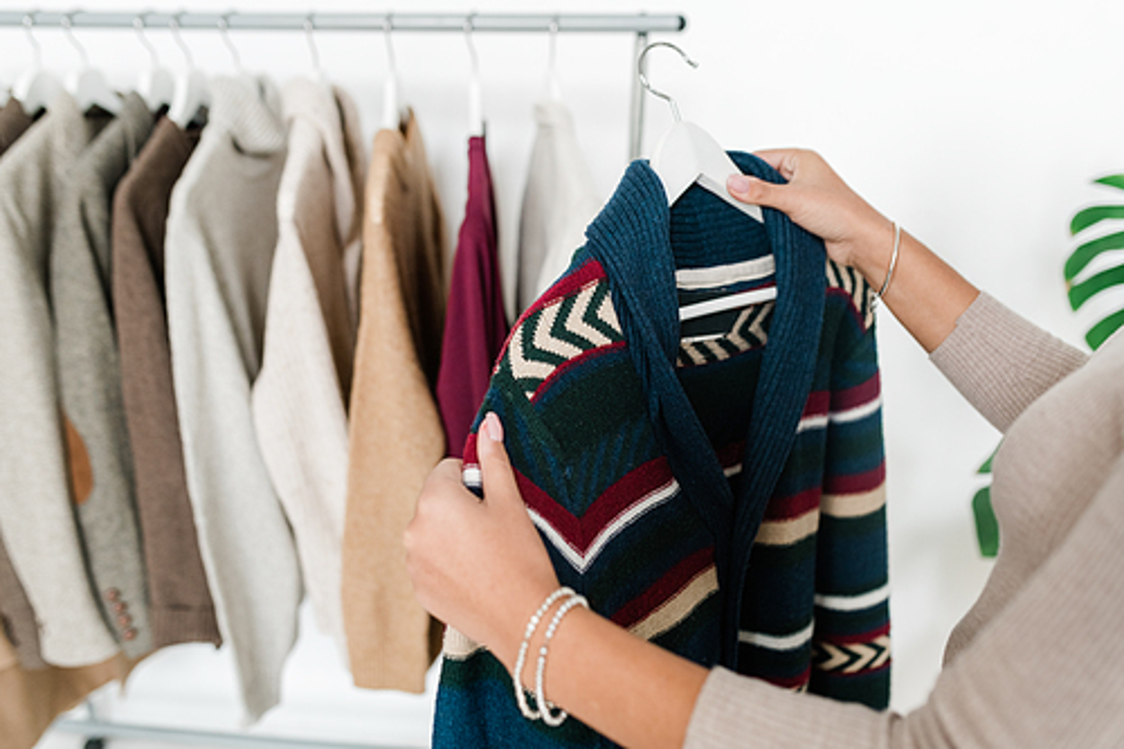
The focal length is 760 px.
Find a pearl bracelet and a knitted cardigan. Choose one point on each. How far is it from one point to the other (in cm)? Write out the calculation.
Pearl bracelet: at (527, 644), depth ≈ 41.3 cm
Knitted cardigan: at (686, 428), depth ≈ 48.8 cm
Offset in the image plane ≈ 15.0 cm
Depth offset = 48.8 - 41.3 = 7.5 cm
Straight-line distance = √(offset in the image plane² + depth offset²) = √(15.0² + 7.5²) = 16.8 cm
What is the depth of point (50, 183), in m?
0.71
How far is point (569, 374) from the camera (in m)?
0.47
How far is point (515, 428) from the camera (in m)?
0.46
